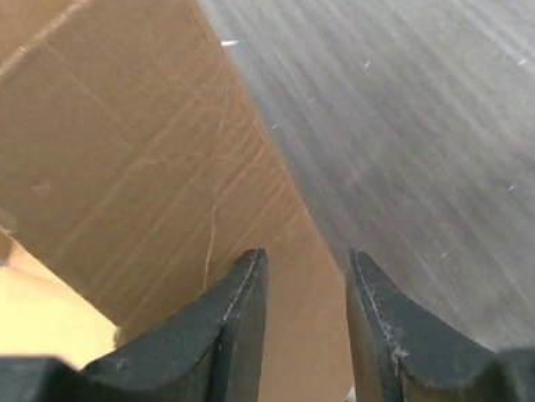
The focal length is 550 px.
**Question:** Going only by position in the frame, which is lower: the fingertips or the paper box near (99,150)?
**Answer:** The fingertips are lower in the frame.

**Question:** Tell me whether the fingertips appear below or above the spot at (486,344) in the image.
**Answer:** In the image, the fingertips are above the spot at (486,344).

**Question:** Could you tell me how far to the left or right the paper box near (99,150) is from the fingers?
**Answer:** Roughly 38 millimeters to the left.

